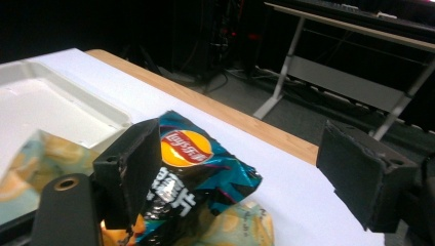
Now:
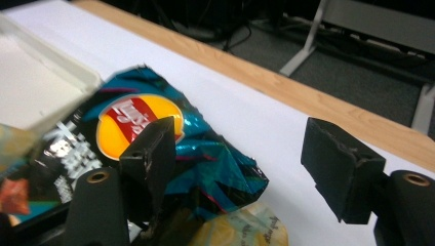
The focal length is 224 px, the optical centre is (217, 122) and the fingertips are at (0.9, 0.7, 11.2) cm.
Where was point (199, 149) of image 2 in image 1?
[222, 162]
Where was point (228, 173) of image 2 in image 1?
[238, 176]
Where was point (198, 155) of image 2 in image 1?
[221, 165]
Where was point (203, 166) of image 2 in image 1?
[223, 173]
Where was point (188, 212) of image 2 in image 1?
[209, 205]
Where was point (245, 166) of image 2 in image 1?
[248, 171]
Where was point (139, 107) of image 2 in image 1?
[183, 137]
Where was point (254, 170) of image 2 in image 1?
[254, 173]
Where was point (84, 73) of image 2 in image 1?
[114, 112]
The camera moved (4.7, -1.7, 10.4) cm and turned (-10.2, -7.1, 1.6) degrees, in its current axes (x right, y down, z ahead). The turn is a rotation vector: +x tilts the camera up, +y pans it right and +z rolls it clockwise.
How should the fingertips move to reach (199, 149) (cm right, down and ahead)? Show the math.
Match in image 1: (222, 162)
Lens distortion: small
Corrected for the turn = (222, 162) rotated by (10.2, 7.1, -1.6) degrees = (250, 121)
Parallax in x = 250 - 199 = 51 px
Pixels from centre = 250 - 217 = 33 px
Depth = (focal length * move right - pixels from centre * move ahead) / parallax = (224 * 4.7 - 33 * 10.4) / 51 = (1052.8 - 343.2) / 51 = 709.6 / 51 = 13.9 cm
Right of the camera = (x - centre x) * depth / focal length = (199 - 217) * 13.9 / 224 = -1.1 cm
Down from the camera = (y - centre y) * depth / focal length = (149 - 122) * 13.9 / 224 = 1.7 cm
Offset = (right, down, depth) - fingertips = (-1.1, 1.7, 13.9) - (0.9, 0.7, 11.2) = (-2.0, 1.0, 2.7) cm
Would the fingertips close on that exact spot? no
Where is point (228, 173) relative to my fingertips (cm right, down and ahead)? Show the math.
Match in image 1: (238, 176)
Lens distortion: small
Corrected for the turn = (238, 176) rotated by (10.2, 7.1, -1.6) degrees = (267, 135)
Parallax in x = 267 - 228 = 39 px
Pixels from centre = 267 - 217 = 50 px
Depth = (focal length * move right - pixels from centre * move ahead) / parallax = (224 * 4.7 - 50 * 10.4) / 39 = (1052.8 - 520) / 39 = 532.8 / 39 = 13.7 cm
Right of the camera = (x - centre x) * depth / focal length = (228 - 217) * 13.7 / 224 = 0.7 cm
Down from the camera = (y - centre y) * depth / focal length = (173 - 122) * 13.7 / 224 = 3.1 cm
Offset = (right, down, depth) - fingertips = (0.7, 3.1, 13.7) - (0.9, 0.7, 11.2) = (-0.2, 2.4, 2.5) cm
Would the fingertips close on that exact spot? no
